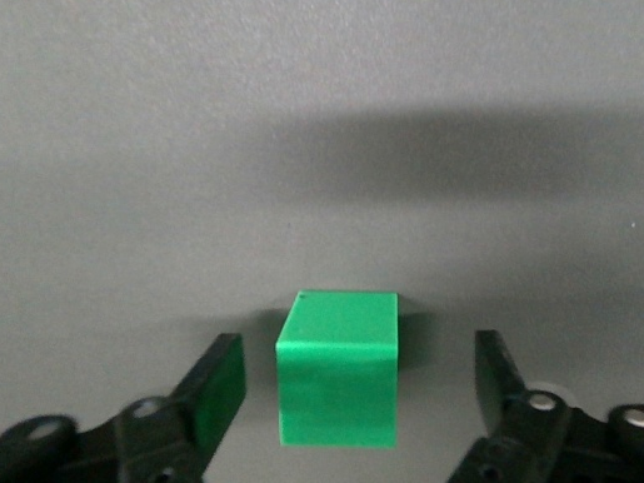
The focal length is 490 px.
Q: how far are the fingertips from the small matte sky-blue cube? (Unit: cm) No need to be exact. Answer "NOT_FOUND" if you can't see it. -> NOT_FOUND
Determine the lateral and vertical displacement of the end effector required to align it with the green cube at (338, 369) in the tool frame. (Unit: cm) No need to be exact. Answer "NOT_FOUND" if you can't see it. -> 1cm left and 1cm up
